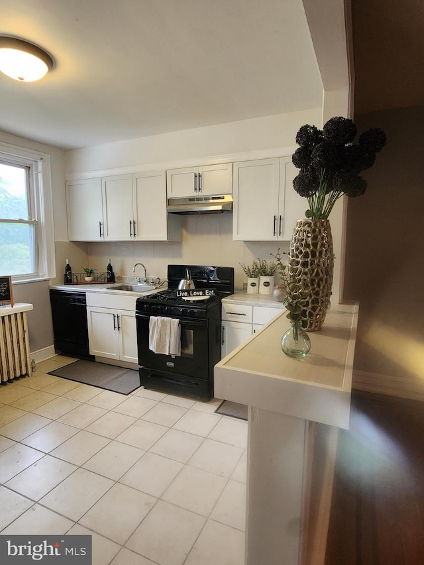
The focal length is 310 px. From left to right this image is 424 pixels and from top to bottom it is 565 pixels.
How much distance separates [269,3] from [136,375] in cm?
322

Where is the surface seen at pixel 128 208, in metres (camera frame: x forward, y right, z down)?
(3.58, -0.98, -0.86)

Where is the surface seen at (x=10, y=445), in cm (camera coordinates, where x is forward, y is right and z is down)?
(219, -145, 117)

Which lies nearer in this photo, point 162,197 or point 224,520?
point 224,520

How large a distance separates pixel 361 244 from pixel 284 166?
113cm

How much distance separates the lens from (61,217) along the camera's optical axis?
13.0ft

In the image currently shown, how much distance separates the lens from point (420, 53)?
2004mm

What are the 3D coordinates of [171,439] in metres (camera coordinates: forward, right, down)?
(2.27, -0.30, 1.17)

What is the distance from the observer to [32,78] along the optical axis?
2.07 metres

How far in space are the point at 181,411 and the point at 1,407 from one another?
1.59m

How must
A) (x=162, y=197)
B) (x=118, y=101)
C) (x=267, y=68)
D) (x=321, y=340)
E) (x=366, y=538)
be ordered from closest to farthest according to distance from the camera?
1. (x=321, y=340)
2. (x=366, y=538)
3. (x=267, y=68)
4. (x=118, y=101)
5. (x=162, y=197)

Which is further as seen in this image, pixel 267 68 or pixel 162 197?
pixel 162 197

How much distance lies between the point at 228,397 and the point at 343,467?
1.61 metres

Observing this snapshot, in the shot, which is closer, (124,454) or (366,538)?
(366,538)

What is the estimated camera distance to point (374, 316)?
3.09 metres

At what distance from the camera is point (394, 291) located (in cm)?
300

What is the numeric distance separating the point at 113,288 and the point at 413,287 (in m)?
3.20

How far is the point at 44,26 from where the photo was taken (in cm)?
170

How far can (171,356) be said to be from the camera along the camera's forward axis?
2.88 m

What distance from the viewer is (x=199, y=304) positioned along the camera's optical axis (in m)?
2.73

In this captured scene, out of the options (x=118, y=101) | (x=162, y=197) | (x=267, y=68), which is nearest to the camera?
(x=267, y=68)

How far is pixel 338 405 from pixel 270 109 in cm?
276

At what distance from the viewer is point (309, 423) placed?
2.76ft
